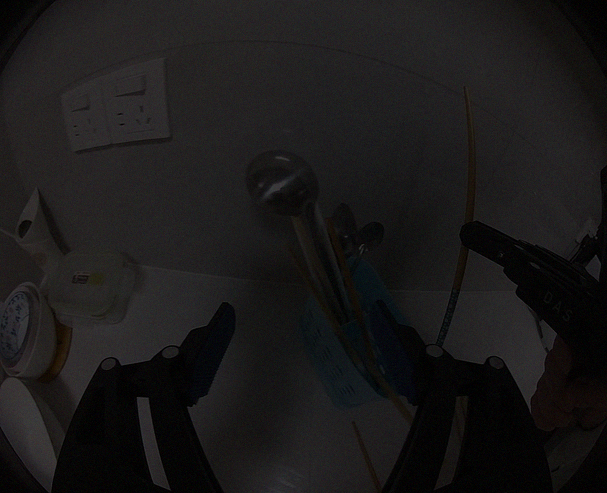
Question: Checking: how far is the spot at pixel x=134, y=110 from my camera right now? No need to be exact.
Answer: 16 centimeters

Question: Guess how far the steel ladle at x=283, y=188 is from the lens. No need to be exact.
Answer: 18 centimeters

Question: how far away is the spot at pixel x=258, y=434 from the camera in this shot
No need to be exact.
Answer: 22 centimeters

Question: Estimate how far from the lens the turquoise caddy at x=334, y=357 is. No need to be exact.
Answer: 23 centimeters

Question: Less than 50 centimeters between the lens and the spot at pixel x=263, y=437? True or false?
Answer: true

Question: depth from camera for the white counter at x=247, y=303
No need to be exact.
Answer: 35 centimeters

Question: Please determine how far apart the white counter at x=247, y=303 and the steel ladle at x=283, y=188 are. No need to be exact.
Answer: 23 centimeters

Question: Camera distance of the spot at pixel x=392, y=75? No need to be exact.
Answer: 15 centimeters

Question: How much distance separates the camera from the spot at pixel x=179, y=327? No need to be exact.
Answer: 30 centimeters

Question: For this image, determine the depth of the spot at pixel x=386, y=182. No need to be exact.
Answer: 24 centimeters

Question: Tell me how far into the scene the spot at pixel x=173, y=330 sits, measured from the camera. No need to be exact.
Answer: 30 centimeters

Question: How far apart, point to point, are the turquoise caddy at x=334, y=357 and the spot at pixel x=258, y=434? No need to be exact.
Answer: 15 centimeters

